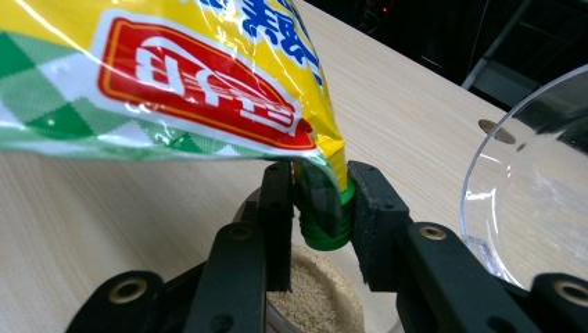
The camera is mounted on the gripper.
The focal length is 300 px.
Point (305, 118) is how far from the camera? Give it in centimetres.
Close to 7.1 centimeters.
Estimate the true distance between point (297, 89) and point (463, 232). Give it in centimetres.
roughly 8.9 centimeters
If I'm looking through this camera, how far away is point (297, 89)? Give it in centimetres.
About 7.0 centimeters from the camera.
